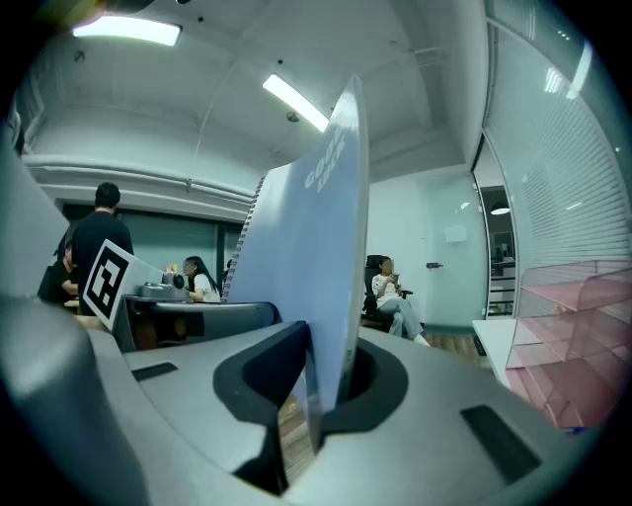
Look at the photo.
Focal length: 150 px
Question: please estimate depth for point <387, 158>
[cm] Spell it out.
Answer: two hundred twenty-nine centimetres

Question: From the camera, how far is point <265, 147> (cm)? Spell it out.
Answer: two hundred forty-six centimetres

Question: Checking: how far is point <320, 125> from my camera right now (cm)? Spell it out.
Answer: one hundred fifty-one centimetres

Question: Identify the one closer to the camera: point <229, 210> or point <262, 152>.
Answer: point <229, 210>

